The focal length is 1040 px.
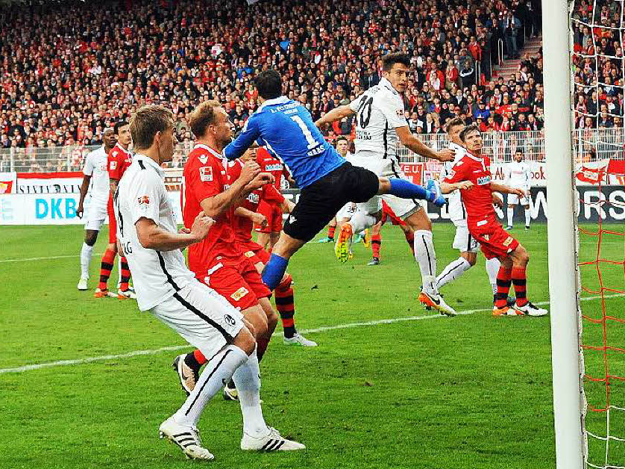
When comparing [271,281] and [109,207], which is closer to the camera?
[271,281]

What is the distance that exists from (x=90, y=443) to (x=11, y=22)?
40.5 m

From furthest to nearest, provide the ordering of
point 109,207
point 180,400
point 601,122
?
point 601,122
point 109,207
point 180,400

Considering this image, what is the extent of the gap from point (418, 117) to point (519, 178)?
5.40 metres

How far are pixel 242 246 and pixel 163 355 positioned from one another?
1690 mm

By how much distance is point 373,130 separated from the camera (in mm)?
10737

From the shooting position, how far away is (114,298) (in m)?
13.1

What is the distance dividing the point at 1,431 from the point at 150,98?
31.2m

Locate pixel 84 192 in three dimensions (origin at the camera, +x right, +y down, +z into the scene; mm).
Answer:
(-3198, -592, 14664)

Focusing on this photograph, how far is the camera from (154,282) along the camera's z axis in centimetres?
568

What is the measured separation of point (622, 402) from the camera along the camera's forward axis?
21.9 ft

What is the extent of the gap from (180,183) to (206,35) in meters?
12.3

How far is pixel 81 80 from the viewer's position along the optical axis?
130 ft

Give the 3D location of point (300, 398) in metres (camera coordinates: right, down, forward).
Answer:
(-0.08, 1.11, 7.13)

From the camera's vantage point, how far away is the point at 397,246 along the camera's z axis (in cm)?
2055

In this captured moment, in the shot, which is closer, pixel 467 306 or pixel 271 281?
pixel 271 281

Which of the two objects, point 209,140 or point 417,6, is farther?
point 417,6

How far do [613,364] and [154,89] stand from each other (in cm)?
3087

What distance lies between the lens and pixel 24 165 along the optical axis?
3058 cm

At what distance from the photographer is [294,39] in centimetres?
3581

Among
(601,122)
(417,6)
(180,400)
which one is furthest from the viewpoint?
(417,6)

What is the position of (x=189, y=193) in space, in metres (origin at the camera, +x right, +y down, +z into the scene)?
(-0.80, -0.27, 6.81)

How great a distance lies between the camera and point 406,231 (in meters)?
11.8
